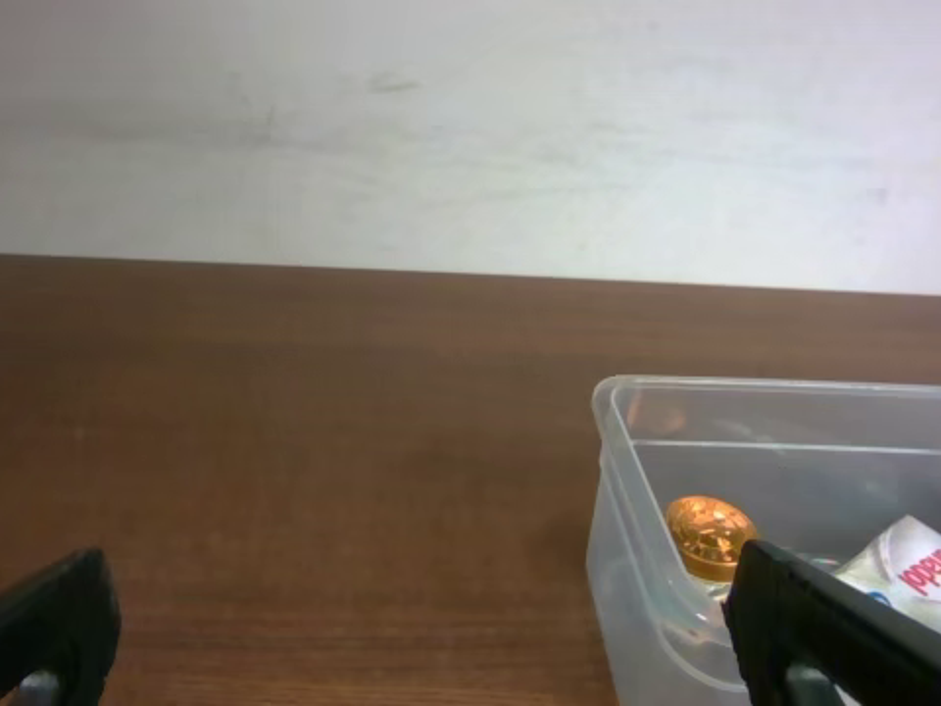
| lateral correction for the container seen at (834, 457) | Right. |
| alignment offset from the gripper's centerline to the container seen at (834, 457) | Right: 18.4 centimeters; down: 9.6 centimeters. |
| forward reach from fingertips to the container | 16.7 centimeters. |
